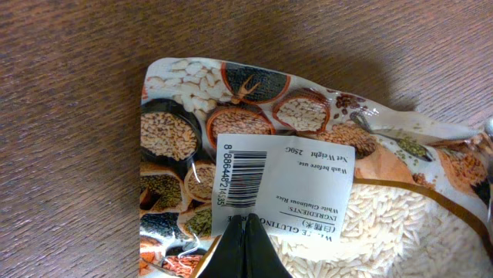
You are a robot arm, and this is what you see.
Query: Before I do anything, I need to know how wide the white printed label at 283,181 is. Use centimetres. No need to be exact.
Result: 5 cm.
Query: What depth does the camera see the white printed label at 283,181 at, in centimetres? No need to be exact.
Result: 9 cm.
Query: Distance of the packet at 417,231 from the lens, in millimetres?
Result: 93 mm.
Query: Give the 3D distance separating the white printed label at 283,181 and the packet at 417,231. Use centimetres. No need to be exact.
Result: 6 cm.
